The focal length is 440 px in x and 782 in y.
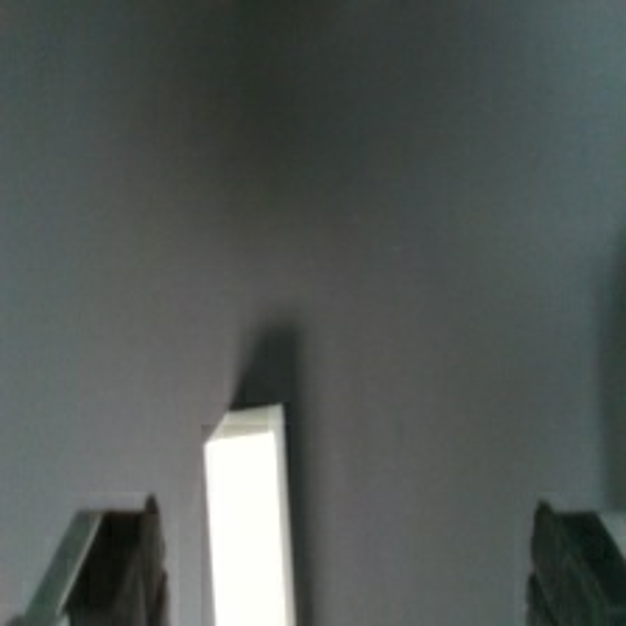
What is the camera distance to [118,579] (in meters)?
0.068

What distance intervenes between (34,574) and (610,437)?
0.214 meters

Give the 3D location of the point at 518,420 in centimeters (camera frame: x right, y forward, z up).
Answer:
(7.3, 16.1, -2.3)

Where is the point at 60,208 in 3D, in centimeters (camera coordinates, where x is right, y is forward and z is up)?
(-9.4, 16.2, 2.1)

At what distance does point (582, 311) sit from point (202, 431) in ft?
0.461

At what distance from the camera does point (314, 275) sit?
16.1 cm

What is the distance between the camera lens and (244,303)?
162 mm

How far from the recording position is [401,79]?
16.0 cm

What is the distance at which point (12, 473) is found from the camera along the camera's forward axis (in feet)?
0.539

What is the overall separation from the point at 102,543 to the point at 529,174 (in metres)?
0.150

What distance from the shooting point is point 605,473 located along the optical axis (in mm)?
161

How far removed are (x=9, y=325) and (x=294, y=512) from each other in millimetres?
112

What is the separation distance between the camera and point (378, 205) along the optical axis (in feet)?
0.527

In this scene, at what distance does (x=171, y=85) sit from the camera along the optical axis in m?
0.161

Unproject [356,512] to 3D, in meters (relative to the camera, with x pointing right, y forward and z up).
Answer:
(0.014, 0.163, -0.042)

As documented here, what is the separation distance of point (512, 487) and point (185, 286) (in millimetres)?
126

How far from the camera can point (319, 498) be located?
0.163 metres

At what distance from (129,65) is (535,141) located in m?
0.147
